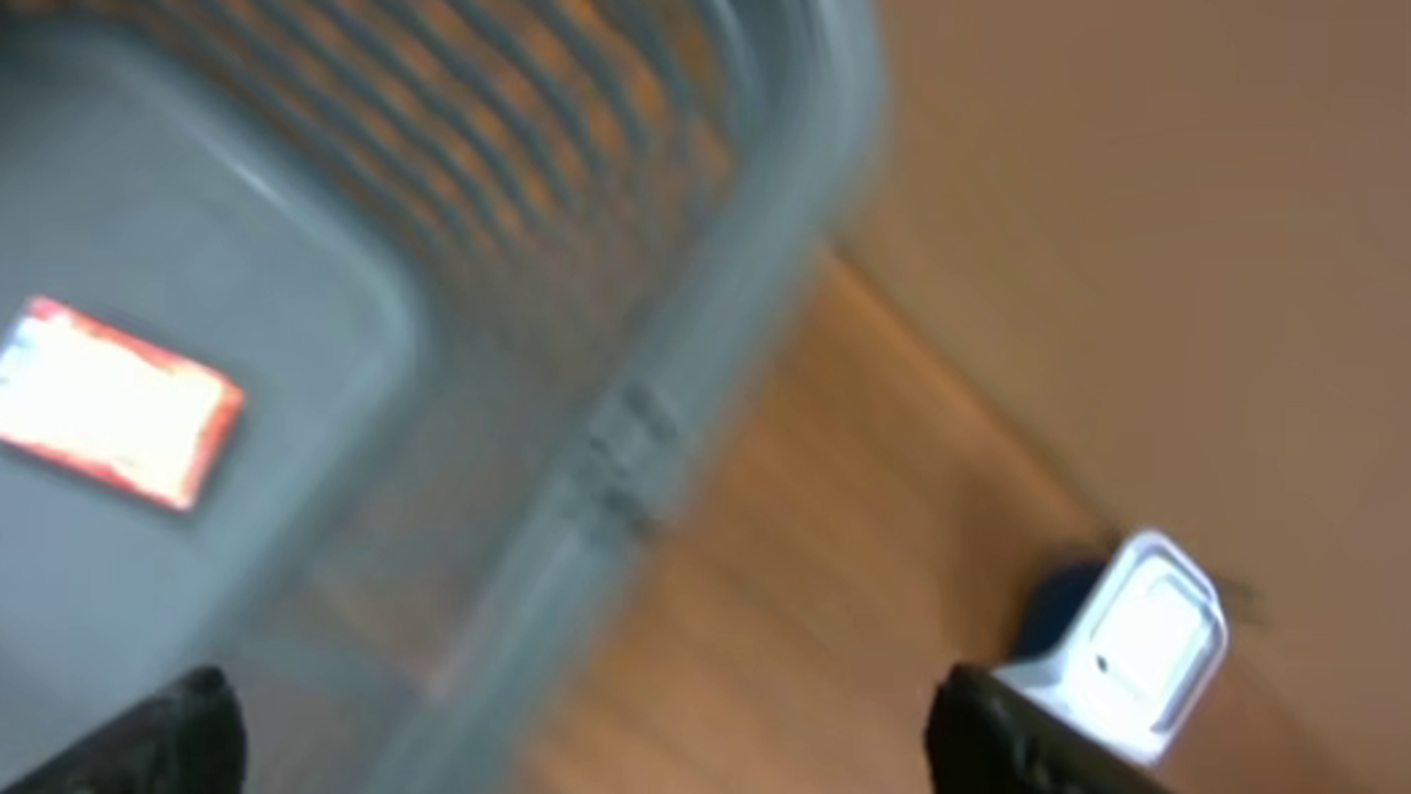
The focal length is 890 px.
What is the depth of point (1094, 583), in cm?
56.0
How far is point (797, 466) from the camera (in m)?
0.535
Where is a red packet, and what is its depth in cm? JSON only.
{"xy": [91, 398], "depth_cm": 34.7}
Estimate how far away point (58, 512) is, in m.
0.336
